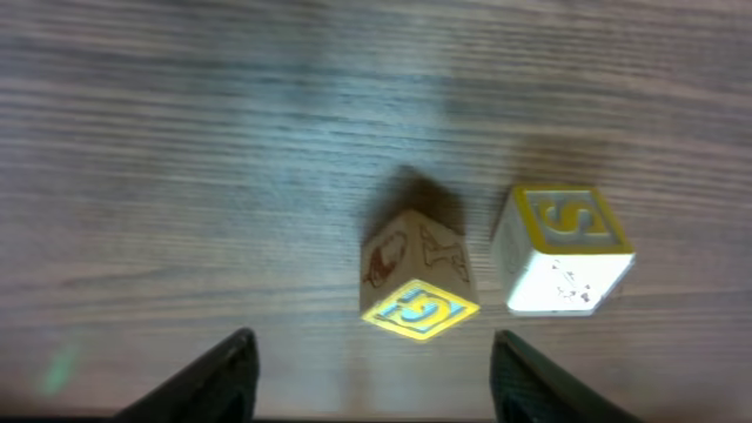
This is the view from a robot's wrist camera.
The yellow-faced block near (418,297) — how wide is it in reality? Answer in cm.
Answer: 3.9 centimetres
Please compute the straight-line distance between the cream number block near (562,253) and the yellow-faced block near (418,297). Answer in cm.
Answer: 4.4 centimetres
